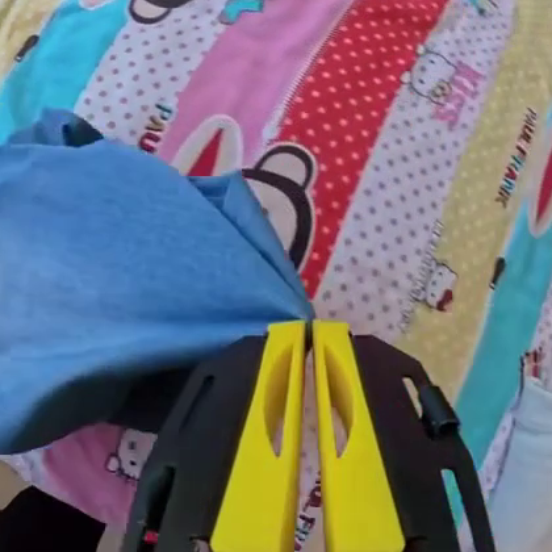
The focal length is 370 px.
In camera coordinates, the spot at [231, 33] has a depth of 16.0 inches.
In camera coordinates, the spot at [204, 26] has a depth of 15.9 inches.
In camera coordinates, the spot at [381, 267] has a depth of 16.1 inches.
